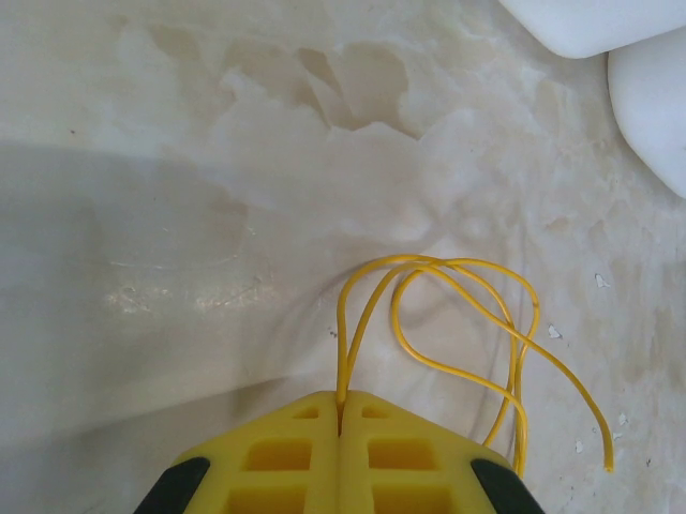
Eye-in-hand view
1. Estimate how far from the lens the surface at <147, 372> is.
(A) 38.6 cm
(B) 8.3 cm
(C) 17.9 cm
B
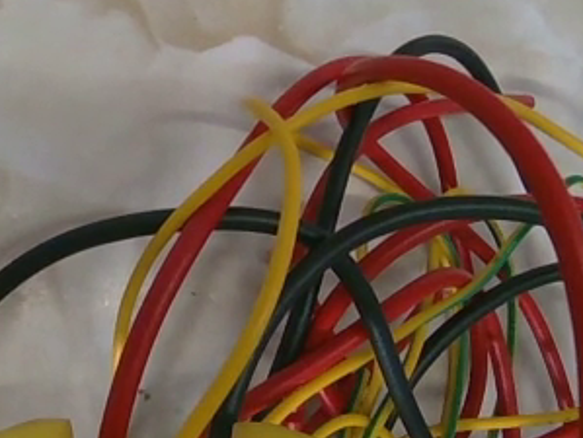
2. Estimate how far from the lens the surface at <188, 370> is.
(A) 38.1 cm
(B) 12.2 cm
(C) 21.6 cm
B
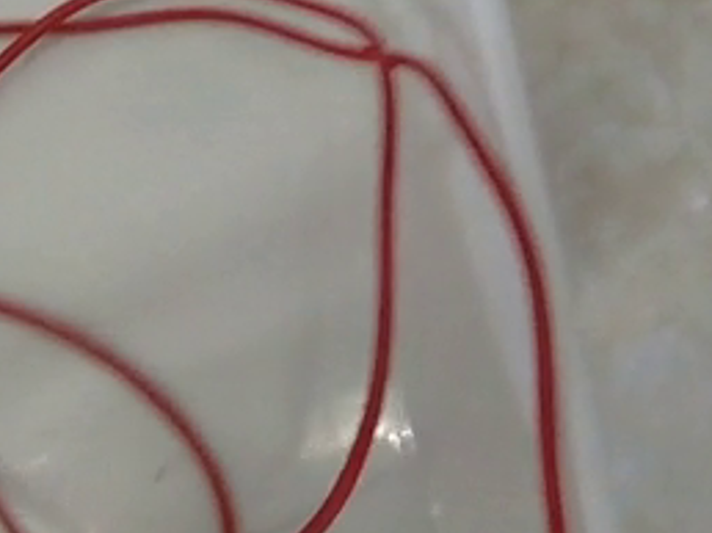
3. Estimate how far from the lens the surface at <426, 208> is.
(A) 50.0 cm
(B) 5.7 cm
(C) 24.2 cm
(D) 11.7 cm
C
